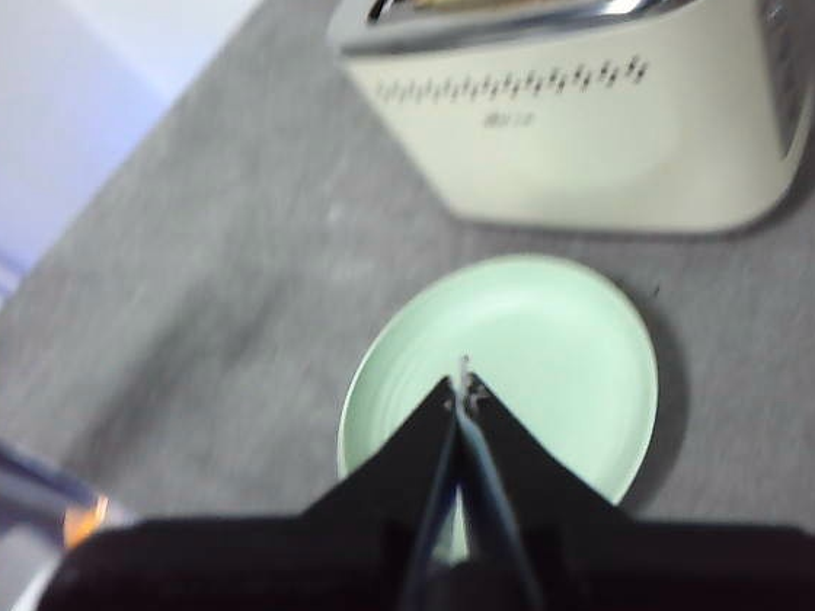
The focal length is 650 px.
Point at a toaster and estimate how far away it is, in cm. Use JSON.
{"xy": [635, 96], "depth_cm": 31.8}
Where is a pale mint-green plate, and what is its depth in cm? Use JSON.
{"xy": [545, 329], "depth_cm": 41.8}
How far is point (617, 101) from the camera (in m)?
0.324
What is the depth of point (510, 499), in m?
0.085
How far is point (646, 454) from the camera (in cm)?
34.7
